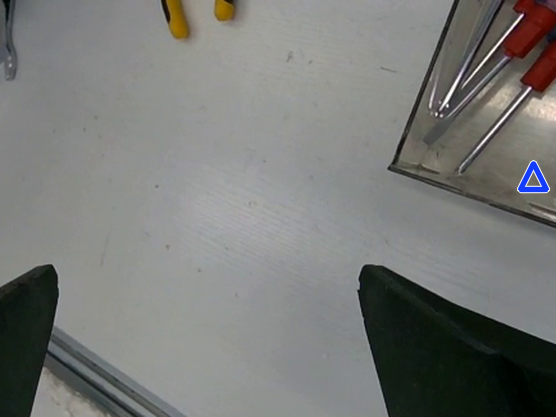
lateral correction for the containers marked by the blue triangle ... right
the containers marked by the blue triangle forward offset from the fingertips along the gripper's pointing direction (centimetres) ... 9
